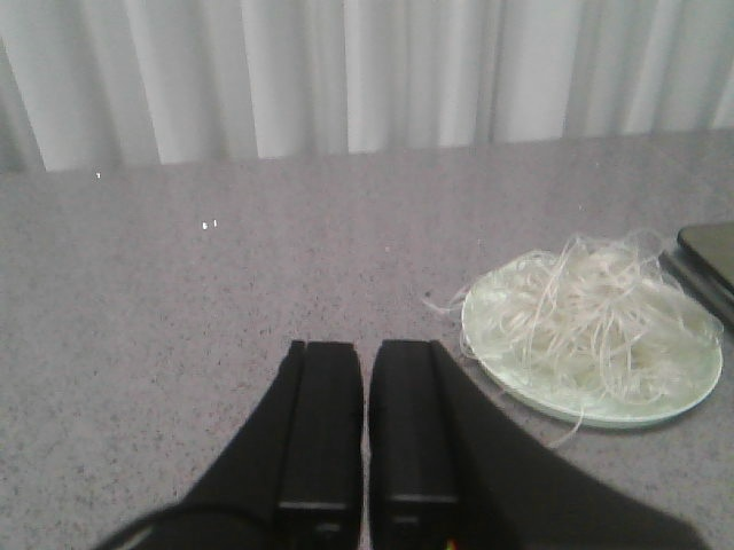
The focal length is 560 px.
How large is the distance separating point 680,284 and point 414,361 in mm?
468

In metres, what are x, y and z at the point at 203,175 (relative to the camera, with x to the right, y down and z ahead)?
(-0.216, -0.097, 0.742)

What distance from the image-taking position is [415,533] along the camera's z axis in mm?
78

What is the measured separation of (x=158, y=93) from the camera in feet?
2.389

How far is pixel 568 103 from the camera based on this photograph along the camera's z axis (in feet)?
2.574

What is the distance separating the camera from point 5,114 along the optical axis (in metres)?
0.748

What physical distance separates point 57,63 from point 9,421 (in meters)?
0.481

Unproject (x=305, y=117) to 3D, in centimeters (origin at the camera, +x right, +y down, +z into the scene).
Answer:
(-8.6, -18.2, 77.3)

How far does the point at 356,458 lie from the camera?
0.270ft

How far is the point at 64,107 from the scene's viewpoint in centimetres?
73.3

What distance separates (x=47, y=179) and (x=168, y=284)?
13.42 inches

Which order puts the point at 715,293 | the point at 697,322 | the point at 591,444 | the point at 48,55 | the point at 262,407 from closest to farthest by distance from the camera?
the point at 262,407 → the point at 591,444 → the point at 697,322 → the point at 715,293 → the point at 48,55

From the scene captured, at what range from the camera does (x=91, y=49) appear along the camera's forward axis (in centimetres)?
70.8

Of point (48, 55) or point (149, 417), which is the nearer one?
point (149, 417)

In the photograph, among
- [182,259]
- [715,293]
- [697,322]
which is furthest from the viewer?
[182,259]

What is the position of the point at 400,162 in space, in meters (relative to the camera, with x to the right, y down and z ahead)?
(0.044, -0.118, 0.756)

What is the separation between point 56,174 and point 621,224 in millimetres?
708

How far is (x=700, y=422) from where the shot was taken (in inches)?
14.80

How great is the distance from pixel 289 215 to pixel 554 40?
1.359 feet

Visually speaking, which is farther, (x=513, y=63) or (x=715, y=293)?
(x=513, y=63)

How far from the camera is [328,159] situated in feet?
2.537

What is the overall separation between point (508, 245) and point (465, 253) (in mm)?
46

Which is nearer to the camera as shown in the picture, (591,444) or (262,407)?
(262,407)
